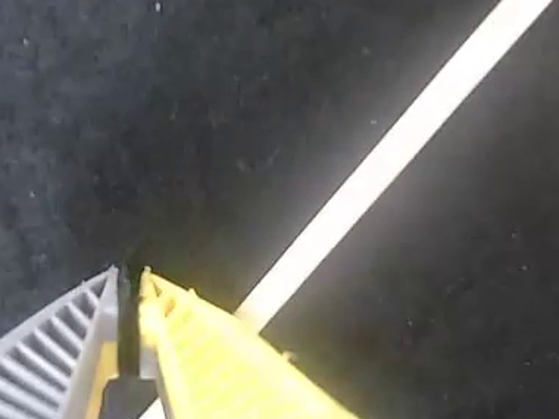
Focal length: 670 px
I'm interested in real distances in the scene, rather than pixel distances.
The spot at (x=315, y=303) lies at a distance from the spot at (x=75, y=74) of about 0.059 m.
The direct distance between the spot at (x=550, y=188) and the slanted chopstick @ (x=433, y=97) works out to 0.026 m.
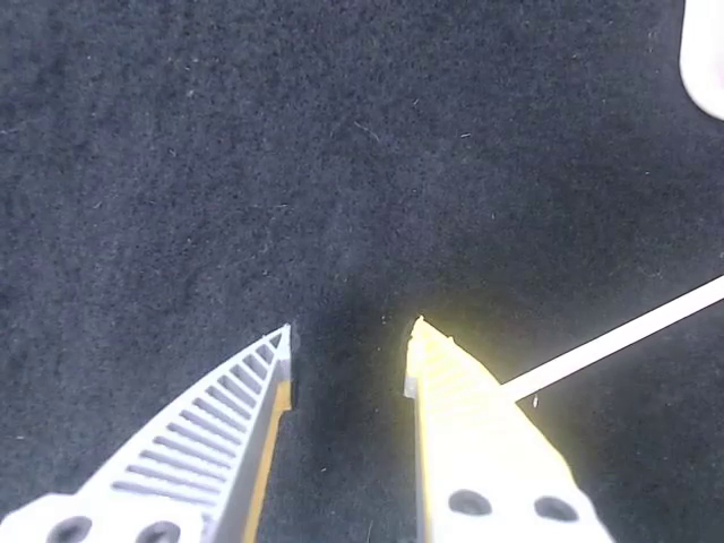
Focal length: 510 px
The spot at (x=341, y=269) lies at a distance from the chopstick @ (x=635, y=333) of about 0.093 m.
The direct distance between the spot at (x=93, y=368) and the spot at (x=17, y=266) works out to 0.036 m.
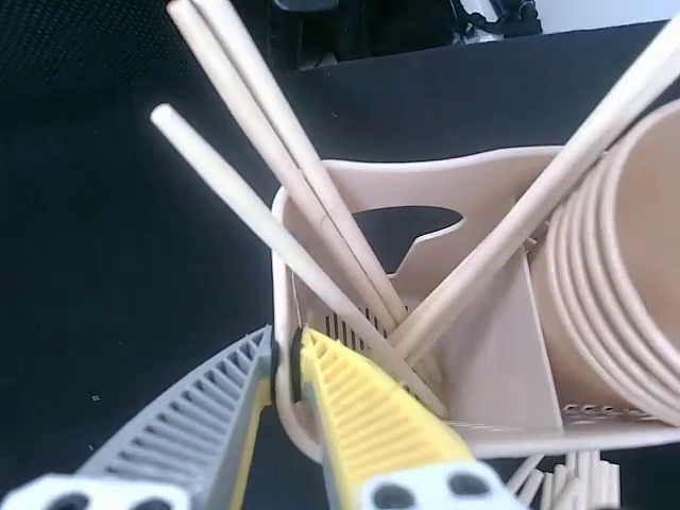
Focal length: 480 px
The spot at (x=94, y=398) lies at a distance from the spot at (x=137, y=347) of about 0.034 m.
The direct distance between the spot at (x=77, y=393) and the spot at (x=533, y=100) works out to 0.327 m.
